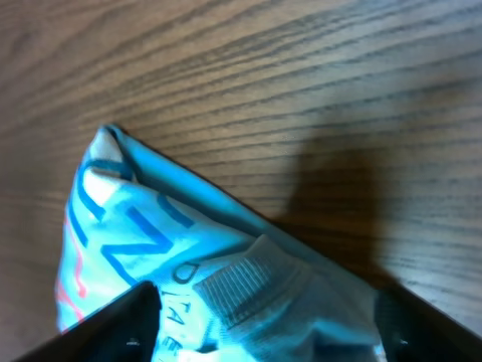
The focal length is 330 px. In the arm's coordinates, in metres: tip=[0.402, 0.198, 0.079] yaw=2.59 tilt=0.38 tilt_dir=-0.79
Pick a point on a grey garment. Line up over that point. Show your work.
Grey garment: at (287, 316)
Where the gripper would land: (329, 195)
Gap right in the picture: about -0.004 m
Gap up in the picture: about -0.032 m
Picture right, in the arm's axes = (cos(yaw), sin(yaw)) = (cos(2.59), sin(2.59)) = (-0.852, 0.524)
Picture up, in the arm's axes = (-sin(yaw), cos(yaw)) = (-0.524, -0.852)
Move = gap right * picture right + gap up * picture up = -0.004 * (-0.852, 0.524) + (-0.032) * (-0.524, -0.852) = (0.020, 0.025) m
New position = tip + move = (0.402, 0.198) + (0.020, 0.025) = (0.422, 0.223) m
Length of the move = sqrt(0.020^2 + 0.025^2) = 0.032 m
Lined up to begin with (within 0.02 m)? 0.032 >= 0.02, so no
